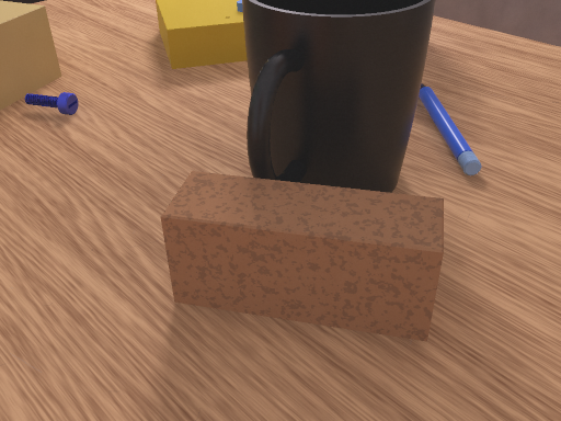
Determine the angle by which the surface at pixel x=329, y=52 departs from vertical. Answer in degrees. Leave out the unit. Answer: 2
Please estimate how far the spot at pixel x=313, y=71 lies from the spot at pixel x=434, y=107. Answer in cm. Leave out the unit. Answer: 15.7
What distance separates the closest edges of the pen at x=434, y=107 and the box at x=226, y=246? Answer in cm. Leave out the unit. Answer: 10.0
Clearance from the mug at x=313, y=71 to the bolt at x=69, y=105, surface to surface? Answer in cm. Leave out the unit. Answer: 15.2
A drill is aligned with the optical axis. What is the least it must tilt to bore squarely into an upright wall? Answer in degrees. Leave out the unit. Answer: 35
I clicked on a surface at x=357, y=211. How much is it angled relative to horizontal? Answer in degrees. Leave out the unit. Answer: 0
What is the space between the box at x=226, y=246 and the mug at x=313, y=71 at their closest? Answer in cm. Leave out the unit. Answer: 0.6
